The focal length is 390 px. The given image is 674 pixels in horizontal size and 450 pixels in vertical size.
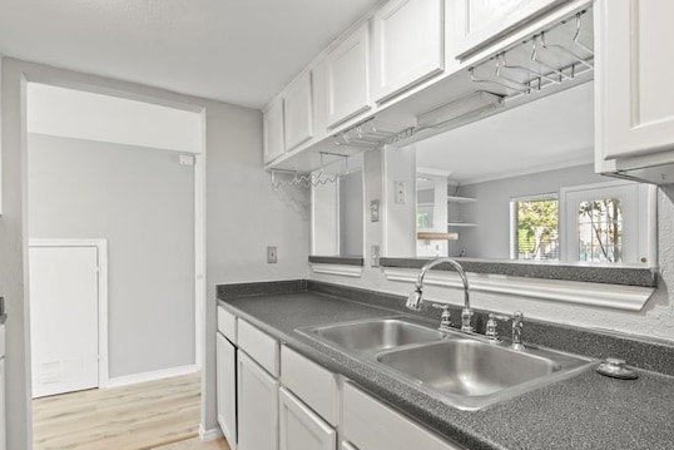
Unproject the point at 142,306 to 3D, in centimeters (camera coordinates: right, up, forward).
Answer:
(-169, -71, 347)

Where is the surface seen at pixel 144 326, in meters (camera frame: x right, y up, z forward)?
(-1.68, -0.89, 3.48)

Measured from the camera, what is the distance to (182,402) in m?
2.98

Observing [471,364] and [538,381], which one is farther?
[471,364]

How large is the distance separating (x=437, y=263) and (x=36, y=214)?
3188 millimetres

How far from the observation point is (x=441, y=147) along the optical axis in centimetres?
382

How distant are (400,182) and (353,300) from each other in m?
0.72

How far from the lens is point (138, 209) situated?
3491mm

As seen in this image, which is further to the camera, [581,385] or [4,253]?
[4,253]

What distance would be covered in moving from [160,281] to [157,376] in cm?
84

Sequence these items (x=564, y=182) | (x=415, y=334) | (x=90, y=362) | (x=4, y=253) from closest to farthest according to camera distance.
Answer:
(x=415, y=334) < (x=4, y=253) < (x=90, y=362) < (x=564, y=182)

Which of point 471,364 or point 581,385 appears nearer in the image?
point 581,385

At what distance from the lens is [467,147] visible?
386cm

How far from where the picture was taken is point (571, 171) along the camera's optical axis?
15.1 feet

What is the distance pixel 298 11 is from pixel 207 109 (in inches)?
46.0

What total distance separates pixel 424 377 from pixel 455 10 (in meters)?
1.16

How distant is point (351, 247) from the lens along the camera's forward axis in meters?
3.03

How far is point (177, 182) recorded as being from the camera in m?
3.66

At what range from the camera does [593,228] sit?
167 inches

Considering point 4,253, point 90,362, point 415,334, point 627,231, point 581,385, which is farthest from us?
point 627,231

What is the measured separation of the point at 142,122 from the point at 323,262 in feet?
5.87

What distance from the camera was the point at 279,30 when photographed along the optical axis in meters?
1.74

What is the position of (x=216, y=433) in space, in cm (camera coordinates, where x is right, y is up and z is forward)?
(-75, -130, 245)
